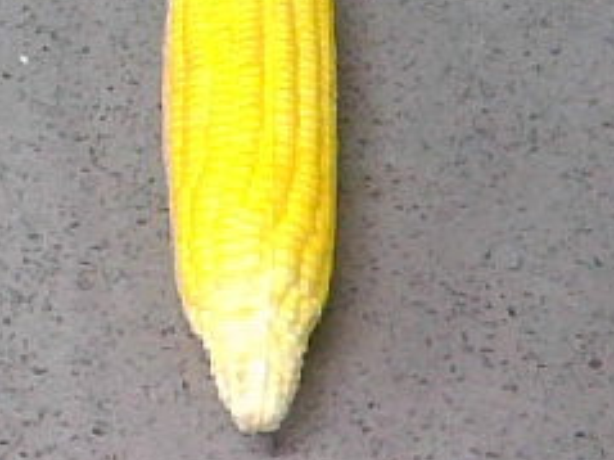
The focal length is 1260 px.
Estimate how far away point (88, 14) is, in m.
0.429
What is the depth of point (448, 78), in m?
0.415
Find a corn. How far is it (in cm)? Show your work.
Location: (250, 91)
Edge pixels: (168, 165), (335, 165)
Apparent size = 335 - 168 = 167 px
Physical size ≈ 4.5 cm
Distance from the camera = focal length · physical size / apparent size = 1260 · 4.5 / 167 = 34.0 cm
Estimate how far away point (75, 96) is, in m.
0.406
